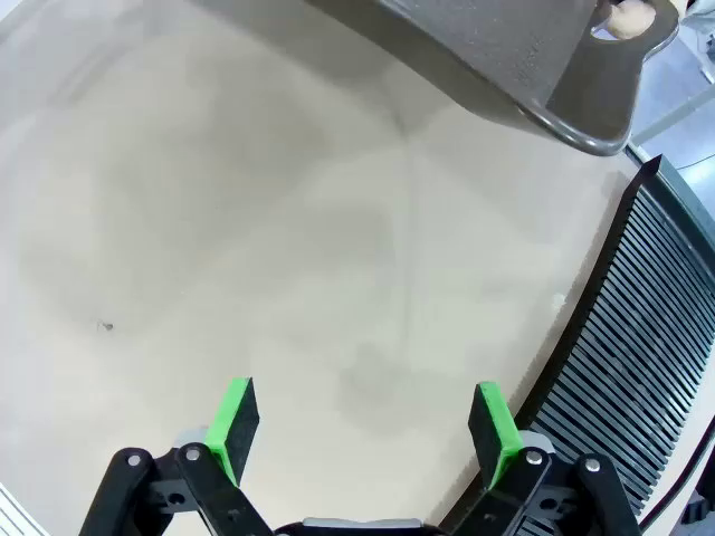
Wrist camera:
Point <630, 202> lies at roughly 30 centimeters from the camera.
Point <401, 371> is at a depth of 26 centimeters.
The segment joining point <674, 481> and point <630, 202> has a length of 29 centimeters.
